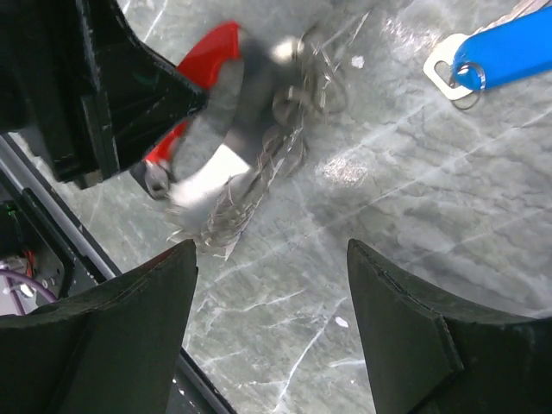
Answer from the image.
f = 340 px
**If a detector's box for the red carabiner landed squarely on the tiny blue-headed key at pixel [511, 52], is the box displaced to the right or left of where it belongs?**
right

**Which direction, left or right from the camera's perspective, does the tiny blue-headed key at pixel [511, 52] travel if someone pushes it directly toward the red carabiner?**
left

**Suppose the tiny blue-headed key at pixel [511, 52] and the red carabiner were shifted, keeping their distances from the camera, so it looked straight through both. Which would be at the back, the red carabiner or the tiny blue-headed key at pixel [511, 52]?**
the red carabiner

